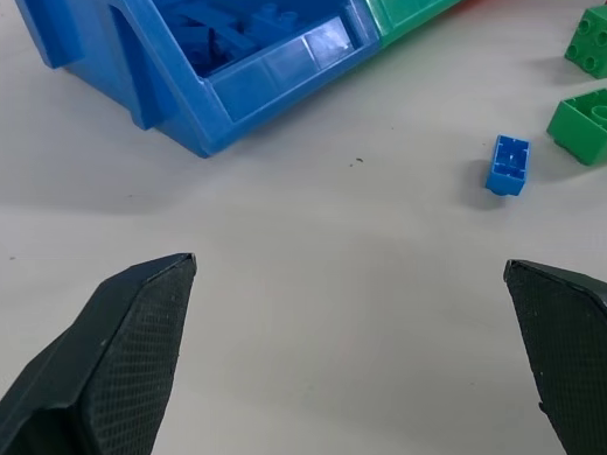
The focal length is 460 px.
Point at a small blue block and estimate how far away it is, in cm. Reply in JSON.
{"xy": [509, 168], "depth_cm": 20.6}
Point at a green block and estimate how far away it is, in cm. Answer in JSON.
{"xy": [600, 127], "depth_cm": 21.0}
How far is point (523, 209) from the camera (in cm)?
20.3
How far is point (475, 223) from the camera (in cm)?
19.6
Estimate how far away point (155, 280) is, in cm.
7.9
